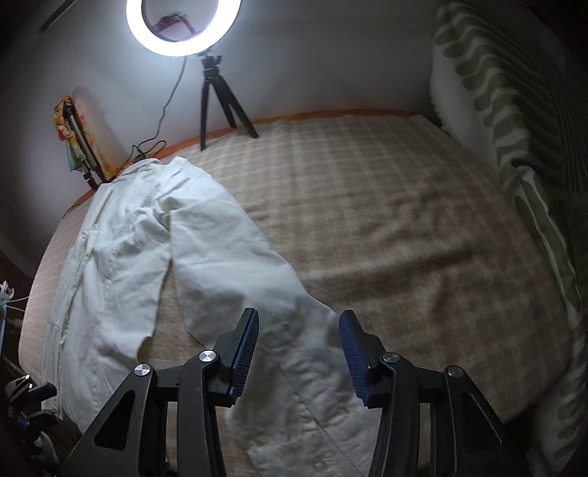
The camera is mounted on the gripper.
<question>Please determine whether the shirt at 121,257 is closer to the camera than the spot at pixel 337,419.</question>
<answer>no</answer>
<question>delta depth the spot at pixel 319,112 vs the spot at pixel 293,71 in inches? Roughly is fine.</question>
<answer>3 in</answer>
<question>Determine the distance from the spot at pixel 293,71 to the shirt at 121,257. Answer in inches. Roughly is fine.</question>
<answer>21 in</answer>
